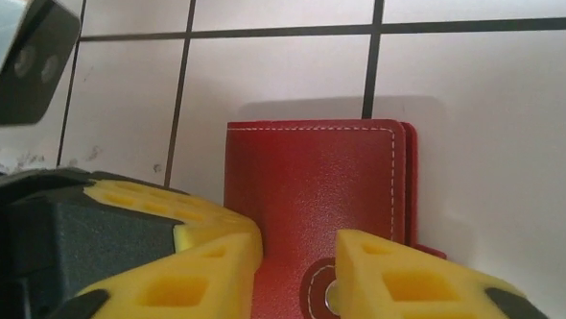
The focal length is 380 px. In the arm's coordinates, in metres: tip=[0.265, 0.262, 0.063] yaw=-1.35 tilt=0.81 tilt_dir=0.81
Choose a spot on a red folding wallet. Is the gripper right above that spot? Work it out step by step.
Red folding wallet: at (309, 179)
Going straight down, the gripper lands at: (351, 233)
Gap right in the image: about -0.014 m
Gap up in the image: about 0.019 m
Image right, in the arm's axes = (cos(yaw), sin(yaw)) = (cos(-1.35), sin(-1.35)) = (0.219, -0.976)
Image up, in the arm's axes = (-sin(yaw), cos(yaw)) = (0.976, 0.219)
Move = gap right * image right + gap up * image up = -0.014 * (0.219, -0.976) + 0.019 * (0.976, 0.219) = (0.015, 0.018) m
Target = tip + move = (0.265, 0.262) + (0.015, 0.018) = (0.280, 0.280) m
Distance to move = sqrt(0.015^2 + 0.018^2) = 0.023 m
Lined up (within 0.02 m)? 0.023 >= 0.02, so no
